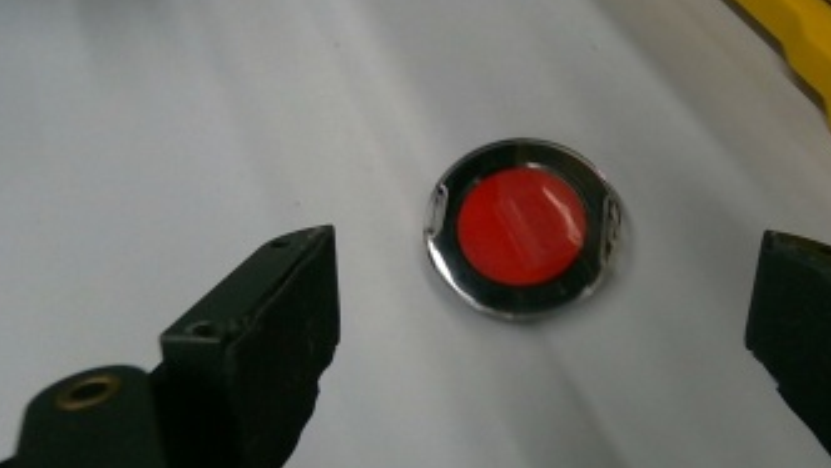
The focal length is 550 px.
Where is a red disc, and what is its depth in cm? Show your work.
Position in the image: (521, 221)
Opposite edges: (459, 226), (584, 226)
Size in pixels = 584 - 459 = 125 px
Real size: about 4.0 cm
Depth = focal length * real size / size in pixels = 550 * 4.0 / 125 = 17.6 cm
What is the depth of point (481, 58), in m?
0.215
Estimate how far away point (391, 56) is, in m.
0.220
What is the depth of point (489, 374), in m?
0.162
